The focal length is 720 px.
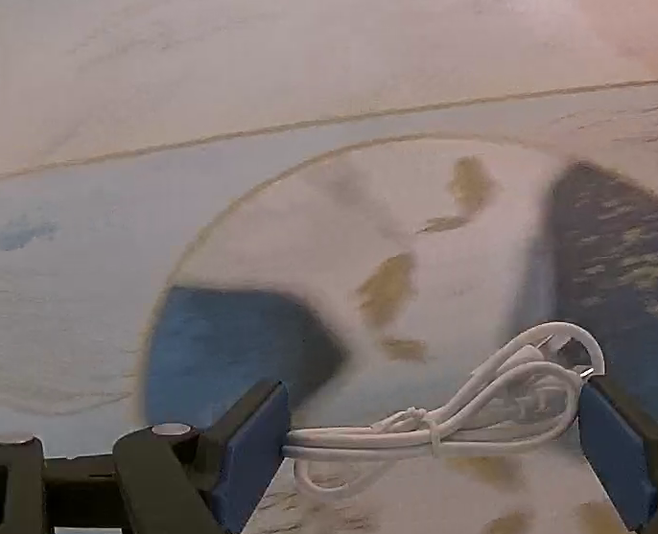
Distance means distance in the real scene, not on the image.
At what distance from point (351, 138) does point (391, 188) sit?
0.122 ft

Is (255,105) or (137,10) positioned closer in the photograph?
(255,105)

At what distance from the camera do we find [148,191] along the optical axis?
0.301 meters

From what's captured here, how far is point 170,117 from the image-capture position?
1.103 feet

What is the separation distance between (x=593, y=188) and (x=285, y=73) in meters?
0.166

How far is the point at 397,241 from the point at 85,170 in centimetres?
14.4

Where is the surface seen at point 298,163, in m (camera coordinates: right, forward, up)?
(-0.014, 0.314, 0.045)

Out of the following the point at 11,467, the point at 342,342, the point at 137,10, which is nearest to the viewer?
the point at 11,467

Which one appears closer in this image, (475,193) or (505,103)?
(475,193)

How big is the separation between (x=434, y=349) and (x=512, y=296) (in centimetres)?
3.9

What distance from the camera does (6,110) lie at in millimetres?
341

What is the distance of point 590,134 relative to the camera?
331mm

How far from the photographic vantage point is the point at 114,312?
0.850 feet

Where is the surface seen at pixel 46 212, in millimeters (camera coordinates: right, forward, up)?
(-123, 293, 22)

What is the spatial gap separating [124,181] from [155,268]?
0.055 m

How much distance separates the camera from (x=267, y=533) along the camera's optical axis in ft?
0.668

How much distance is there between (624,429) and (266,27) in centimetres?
33.7

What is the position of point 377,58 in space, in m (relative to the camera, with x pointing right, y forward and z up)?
(0.024, 0.371, 0.111)

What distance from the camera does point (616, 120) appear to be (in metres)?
0.340

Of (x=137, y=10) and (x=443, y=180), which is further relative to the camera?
(x=137, y=10)

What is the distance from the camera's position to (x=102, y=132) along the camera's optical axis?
0.329m

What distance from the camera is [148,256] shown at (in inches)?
10.92

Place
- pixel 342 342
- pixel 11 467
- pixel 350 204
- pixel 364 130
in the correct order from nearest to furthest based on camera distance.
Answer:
1. pixel 11 467
2. pixel 342 342
3. pixel 350 204
4. pixel 364 130
